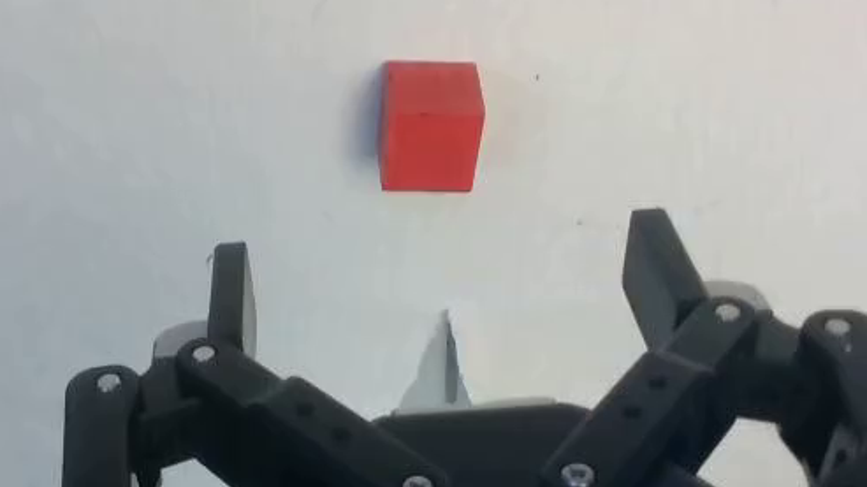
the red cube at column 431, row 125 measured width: 5.3 cm
